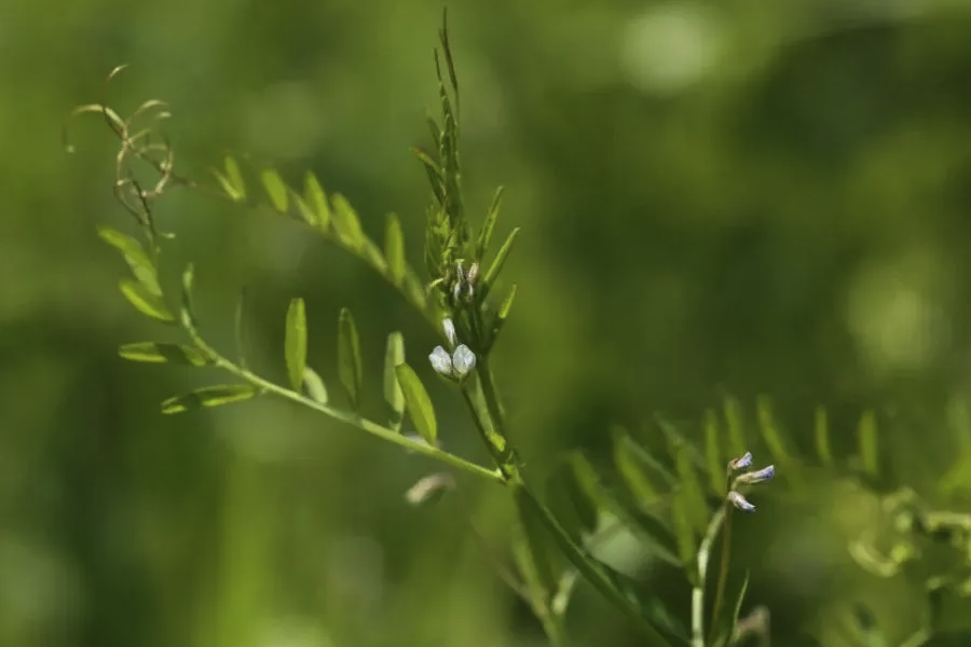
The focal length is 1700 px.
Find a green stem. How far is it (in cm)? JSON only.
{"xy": [344, 415], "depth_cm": 17.5}
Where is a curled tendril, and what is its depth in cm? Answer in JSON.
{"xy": [134, 151], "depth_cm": 18.9}
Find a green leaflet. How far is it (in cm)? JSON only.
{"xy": [350, 357], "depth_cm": 18.4}
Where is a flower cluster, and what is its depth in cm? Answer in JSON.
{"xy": [452, 359], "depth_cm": 15.6}
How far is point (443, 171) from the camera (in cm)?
15.8
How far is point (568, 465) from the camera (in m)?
0.206
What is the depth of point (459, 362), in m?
0.156
